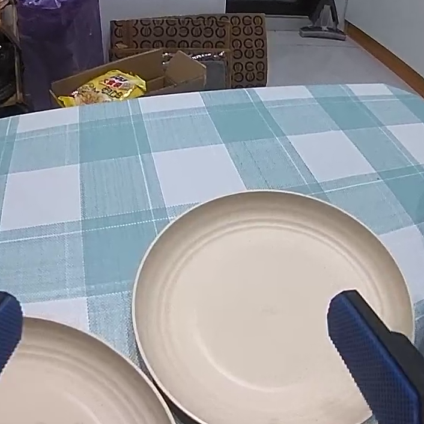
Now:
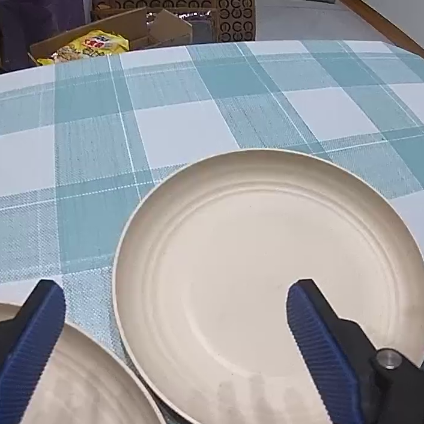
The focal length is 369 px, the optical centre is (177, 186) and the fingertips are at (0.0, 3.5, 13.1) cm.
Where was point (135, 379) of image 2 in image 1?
[152, 386]
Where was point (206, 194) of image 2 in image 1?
[215, 230]
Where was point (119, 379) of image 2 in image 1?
[135, 386]
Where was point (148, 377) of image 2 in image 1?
[163, 385]
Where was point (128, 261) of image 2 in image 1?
[145, 287]
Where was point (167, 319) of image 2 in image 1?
[179, 337]
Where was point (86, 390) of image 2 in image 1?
[106, 396]
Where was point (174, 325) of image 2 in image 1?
[185, 342]
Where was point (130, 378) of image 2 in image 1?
[146, 386]
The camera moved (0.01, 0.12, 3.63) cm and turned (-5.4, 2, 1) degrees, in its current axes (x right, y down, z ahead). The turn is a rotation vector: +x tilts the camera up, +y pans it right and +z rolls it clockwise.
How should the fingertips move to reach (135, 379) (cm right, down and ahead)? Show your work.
Same point in image 1: (152, 386)
Lens distortion: too large to triangulate
Depth by eye ≈ 15.8 cm
Right of the camera ≈ -2.0 cm
Down from the camera ≈ 9.2 cm
From the fingertips = (right, down, depth) - fingertips = (-2.0, 9.2, 15.8) - (0.0, 3.5, 13.1) = (-2.0, 5.7, 2.7) cm
Would the fingertips close on that exact spot? no
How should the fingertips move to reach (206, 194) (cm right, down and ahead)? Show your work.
Same point in image 1: (215, 230)
Lens distortion: small
Without the rotation = (215, 230) rotated by (5.4, -2, -1) degrees = (202, 194)
Disparity in x = 202 - 206 = -4 px, too small to triangulate
Depth by eye ≈ 25.2 cm
Right of the camera = (x - centre x) * depth / focal length = (206 - 177) * 25.2 / 369 = 2.0 cm
Down from the camera = (y - centre y) * depth / focal length = (194 - 186) * 25.2 / 369 = 0.5 cm
From the fingertips = (right, down, depth) - fingertips = (2.0, 0.5, 25.2) - (0.0, 3.5, 13.1) = (2.0, -3.0, 12.1) cm
Would the fingertips close on that exact spot? no
